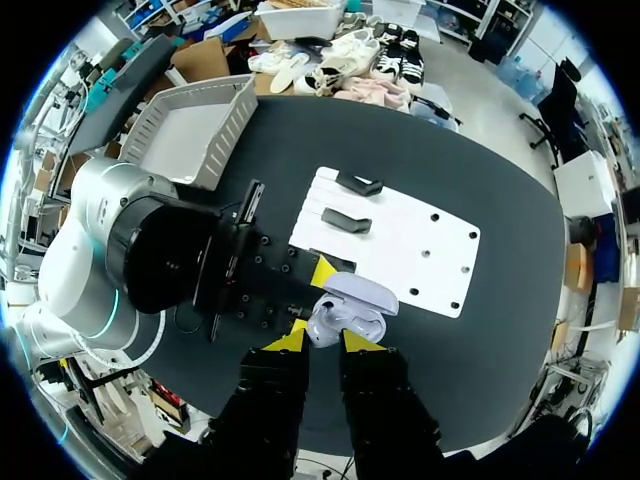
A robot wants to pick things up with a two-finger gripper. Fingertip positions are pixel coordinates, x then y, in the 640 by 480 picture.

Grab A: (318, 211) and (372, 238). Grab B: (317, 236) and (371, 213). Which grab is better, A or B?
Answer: A

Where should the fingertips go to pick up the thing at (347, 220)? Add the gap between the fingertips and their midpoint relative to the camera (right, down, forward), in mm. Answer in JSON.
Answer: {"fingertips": [[340, 238], [349, 211]], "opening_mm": 42, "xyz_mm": [30, -38, 302]}

